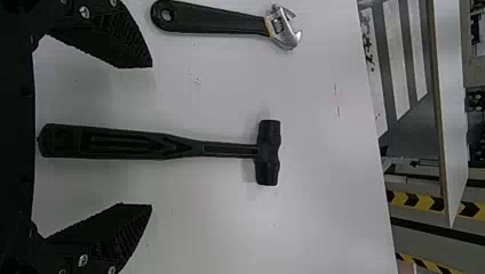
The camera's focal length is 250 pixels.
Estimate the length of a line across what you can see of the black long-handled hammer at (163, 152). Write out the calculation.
Real span ~ 19.4 cm
Opposite edges: (41, 152), (277, 152)
Apparent span = 277 - 41 = 236 px
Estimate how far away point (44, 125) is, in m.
0.153
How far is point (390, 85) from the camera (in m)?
2.712
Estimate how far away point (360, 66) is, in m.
0.458
